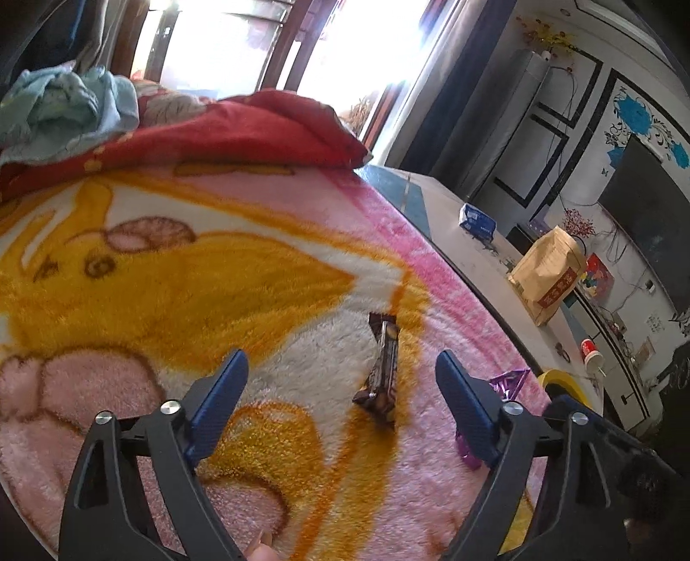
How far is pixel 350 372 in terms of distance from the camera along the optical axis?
160 millimetres

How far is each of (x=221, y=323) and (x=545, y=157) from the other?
250.0 centimetres

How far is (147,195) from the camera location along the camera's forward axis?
0.196m

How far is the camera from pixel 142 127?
239mm

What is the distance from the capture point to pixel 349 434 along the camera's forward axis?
13.0cm

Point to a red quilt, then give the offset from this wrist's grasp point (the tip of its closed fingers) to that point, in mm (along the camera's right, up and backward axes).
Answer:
(241,130), offset (-136, 239, -161)

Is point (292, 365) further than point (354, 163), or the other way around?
point (354, 163)

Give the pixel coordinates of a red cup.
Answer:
(593, 352)

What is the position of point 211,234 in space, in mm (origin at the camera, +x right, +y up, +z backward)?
(-108, 41, -196)

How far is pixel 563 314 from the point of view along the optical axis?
0.794 m

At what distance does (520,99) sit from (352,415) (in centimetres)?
233.9

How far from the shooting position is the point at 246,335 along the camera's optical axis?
5.88 inches

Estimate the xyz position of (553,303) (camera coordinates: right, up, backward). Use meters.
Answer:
(0.593, -0.055, -0.577)

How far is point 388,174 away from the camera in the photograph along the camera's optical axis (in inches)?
40.32

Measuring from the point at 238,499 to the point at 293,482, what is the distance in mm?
29

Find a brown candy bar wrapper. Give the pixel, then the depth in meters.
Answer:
[381, 367], 0.150 meters

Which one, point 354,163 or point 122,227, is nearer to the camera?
point 122,227

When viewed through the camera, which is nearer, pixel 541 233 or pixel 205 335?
pixel 205 335

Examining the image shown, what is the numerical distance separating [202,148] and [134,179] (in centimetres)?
9.2

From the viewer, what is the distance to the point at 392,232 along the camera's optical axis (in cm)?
31.6
